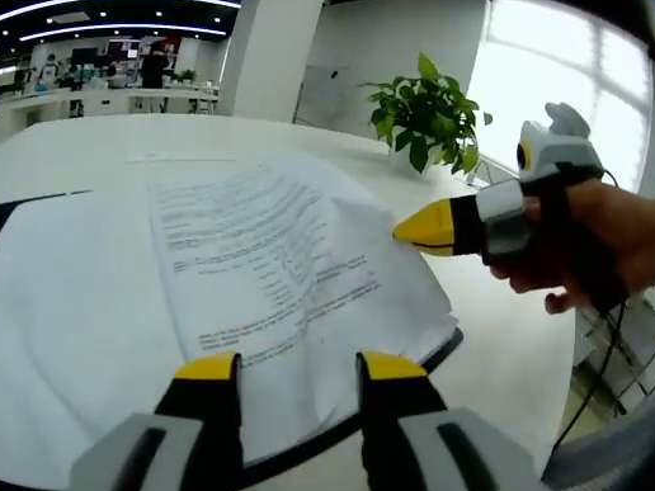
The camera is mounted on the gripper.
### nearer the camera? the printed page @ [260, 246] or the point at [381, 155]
printed page @ [260, 246]

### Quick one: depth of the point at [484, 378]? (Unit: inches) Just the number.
6.4

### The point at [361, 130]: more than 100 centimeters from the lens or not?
Yep

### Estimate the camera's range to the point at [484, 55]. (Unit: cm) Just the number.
166.7

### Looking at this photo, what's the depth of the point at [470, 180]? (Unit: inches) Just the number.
44.8

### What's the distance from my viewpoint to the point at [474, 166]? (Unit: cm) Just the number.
77.2

